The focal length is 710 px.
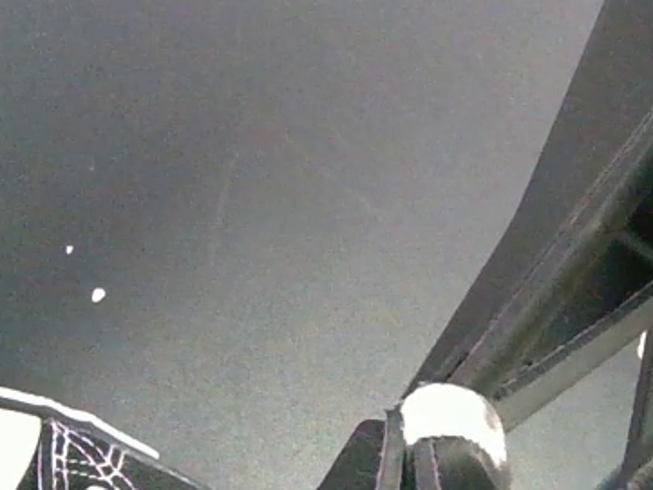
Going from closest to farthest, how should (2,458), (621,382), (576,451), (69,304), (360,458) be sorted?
1. (360,458)
2. (2,458)
3. (69,304)
4. (576,451)
5. (621,382)

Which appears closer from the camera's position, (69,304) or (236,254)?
(69,304)

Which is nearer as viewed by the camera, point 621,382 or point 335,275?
point 335,275

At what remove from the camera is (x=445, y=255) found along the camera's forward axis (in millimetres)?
321

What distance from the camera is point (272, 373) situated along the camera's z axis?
253 millimetres

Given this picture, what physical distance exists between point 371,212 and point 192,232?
0.272 ft

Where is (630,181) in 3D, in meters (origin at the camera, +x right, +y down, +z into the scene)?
(0.041, -0.008, 0.092)

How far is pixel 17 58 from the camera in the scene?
0.256 m

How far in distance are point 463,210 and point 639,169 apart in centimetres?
25.0

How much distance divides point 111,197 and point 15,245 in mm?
35

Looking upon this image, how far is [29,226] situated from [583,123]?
18.9 centimetres

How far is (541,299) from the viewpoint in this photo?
0.306 ft

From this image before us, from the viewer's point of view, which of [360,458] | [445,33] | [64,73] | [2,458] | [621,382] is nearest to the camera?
[360,458]

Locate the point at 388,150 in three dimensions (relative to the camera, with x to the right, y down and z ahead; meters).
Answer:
(0.029, -0.044, 0.331)

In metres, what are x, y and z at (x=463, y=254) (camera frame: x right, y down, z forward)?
(0.064, 0.004, 0.327)

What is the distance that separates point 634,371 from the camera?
13.87 inches

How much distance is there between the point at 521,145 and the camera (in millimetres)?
389

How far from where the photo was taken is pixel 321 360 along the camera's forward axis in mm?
265

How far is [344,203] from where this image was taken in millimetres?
304

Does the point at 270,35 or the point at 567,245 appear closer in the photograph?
the point at 567,245

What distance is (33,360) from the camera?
0.217 m

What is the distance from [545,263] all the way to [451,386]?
20mm
